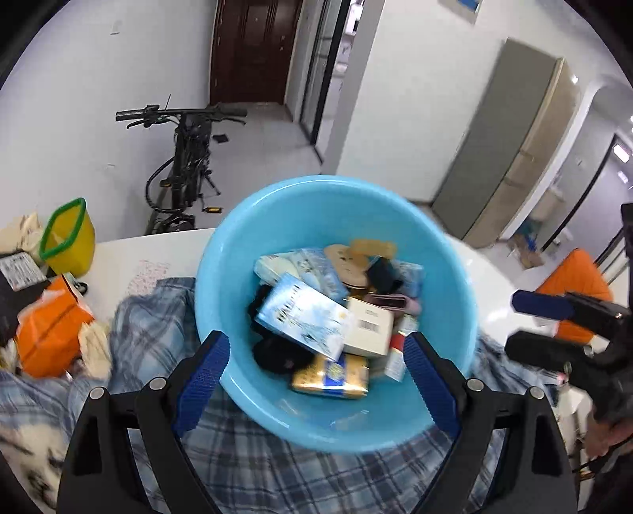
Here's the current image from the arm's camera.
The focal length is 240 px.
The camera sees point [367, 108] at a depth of 121.2 centimeters.
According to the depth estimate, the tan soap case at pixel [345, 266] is 32.0 centimeters from the camera.
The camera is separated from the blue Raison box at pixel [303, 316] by 23.2 centimeters.
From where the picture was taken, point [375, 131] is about 135.7 centimeters away.
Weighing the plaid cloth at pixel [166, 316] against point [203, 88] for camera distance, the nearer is the plaid cloth at pixel [166, 316].
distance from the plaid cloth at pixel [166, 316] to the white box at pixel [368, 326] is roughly 22.0 centimeters
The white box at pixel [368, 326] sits 27.2 centimeters from the camera.
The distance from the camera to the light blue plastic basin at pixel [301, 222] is 30.7 centimeters.
